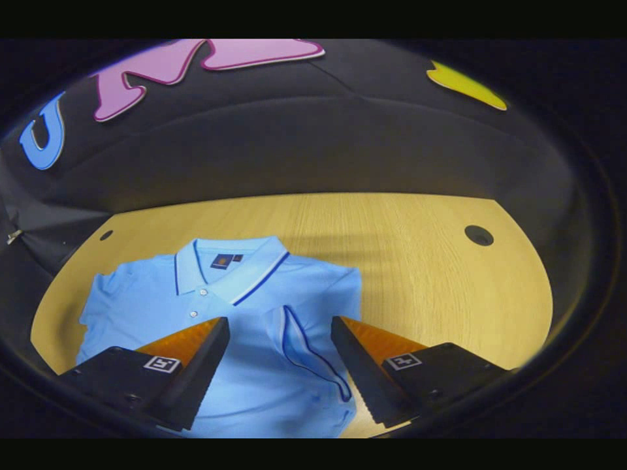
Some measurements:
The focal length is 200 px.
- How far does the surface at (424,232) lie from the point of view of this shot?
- Looks like 29.9 centimeters.
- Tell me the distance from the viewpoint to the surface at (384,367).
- Looks like 6.7 centimeters.
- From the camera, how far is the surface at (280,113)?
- Its depth is about 23.0 centimeters.
